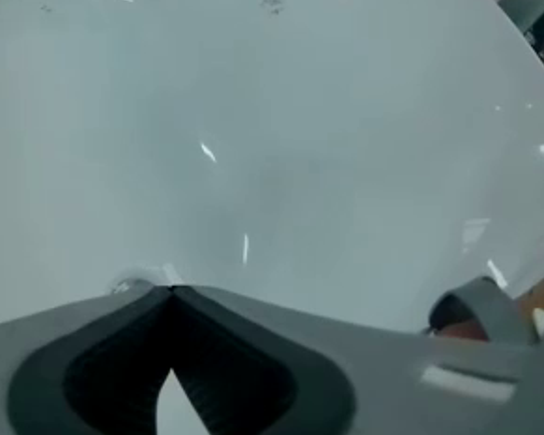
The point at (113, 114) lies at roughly 34 cm from the camera.
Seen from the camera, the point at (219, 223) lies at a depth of 39 cm.
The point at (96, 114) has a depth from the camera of 32 cm.
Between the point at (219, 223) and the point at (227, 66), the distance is 24 cm.
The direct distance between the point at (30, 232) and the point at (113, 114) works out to 21 cm.
